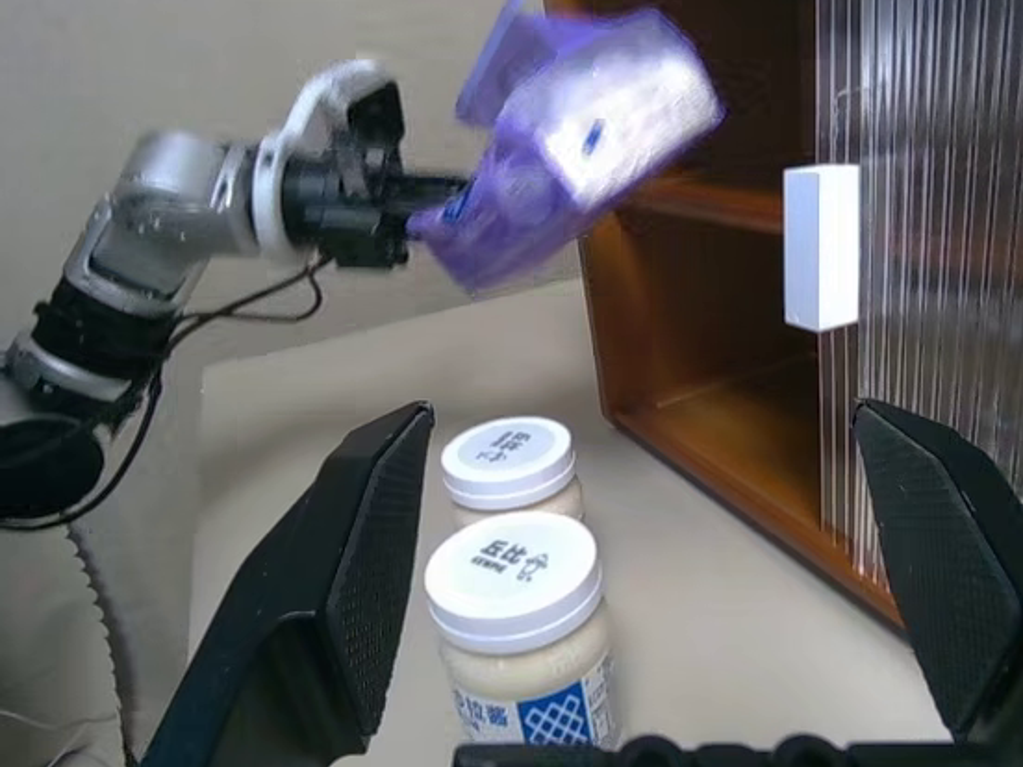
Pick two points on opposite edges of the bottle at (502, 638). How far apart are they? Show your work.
Actual size ≈ 5.2 cm
Edges: (442, 648), (609, 623)
Size in the image = √((609 − 442)² + (648 − 623)²) = 169 px
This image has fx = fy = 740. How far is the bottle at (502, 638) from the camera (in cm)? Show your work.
Depth = focal length × actual size / size in the image = 740 × 5.2 / 169 = 22.8 cm
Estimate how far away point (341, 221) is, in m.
0.356
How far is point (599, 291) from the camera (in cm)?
44.6
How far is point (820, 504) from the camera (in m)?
0.350
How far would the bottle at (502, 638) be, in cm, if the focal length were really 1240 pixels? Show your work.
Depth = focal length × actual size / size in the image = 1240 × 5.2 / 169 = 38.2 cm
